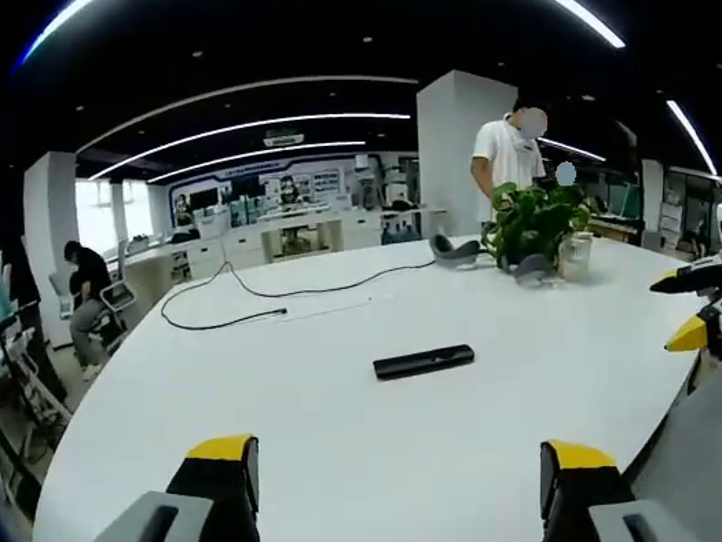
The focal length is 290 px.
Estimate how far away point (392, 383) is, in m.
0.393
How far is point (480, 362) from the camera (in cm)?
42.7
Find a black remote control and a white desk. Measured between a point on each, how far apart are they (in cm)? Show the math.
Black remote control: pixel (424, 361), depth ~ 42.3 cm
White desk: pixel (361, 467), depth ~ 26.1 cm
Difference across the image ~ 11.0 cm
Depth difference = 42.3 - 26.1 = 16.2 cm
Distance = sqrt(difference across the image**2 + depth difference**2) = sqrt(11.0**2 + 16.2**2) = 19.6 cm
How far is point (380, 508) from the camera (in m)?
0.214
